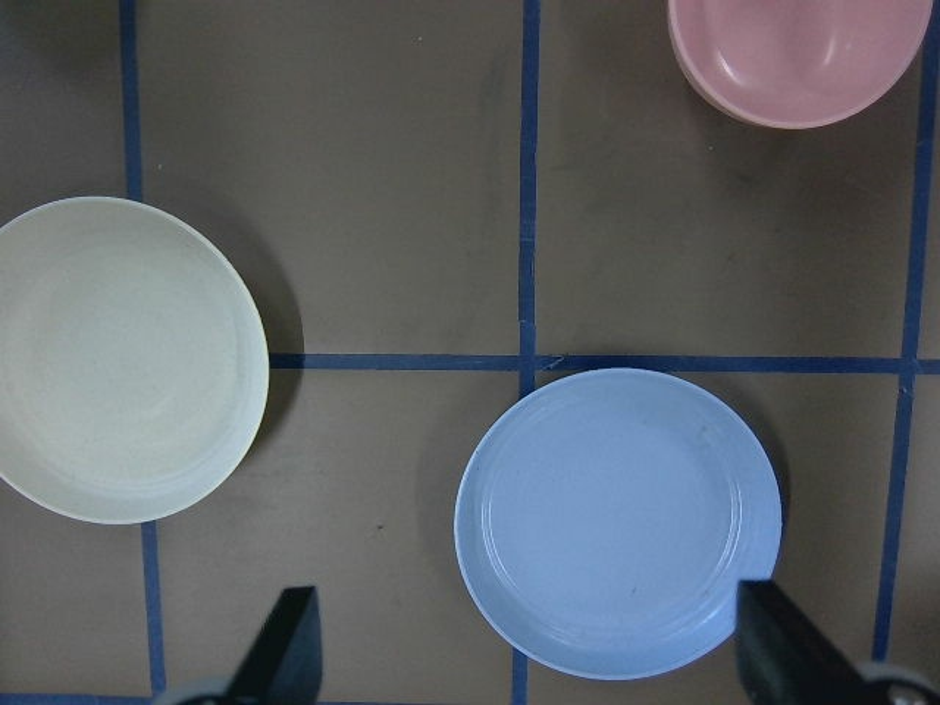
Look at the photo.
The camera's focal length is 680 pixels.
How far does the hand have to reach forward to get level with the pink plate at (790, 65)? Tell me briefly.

Still 0.260 m.

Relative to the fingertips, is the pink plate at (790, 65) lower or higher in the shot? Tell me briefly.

The pink plate at (790, 65) is higher in the shot.

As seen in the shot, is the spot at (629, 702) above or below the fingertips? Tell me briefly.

The spot at (629, 702) appears below the fingertips in the shot.

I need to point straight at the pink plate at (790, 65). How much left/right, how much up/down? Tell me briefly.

Shift 0.172 m to the right and 0.197 m up.

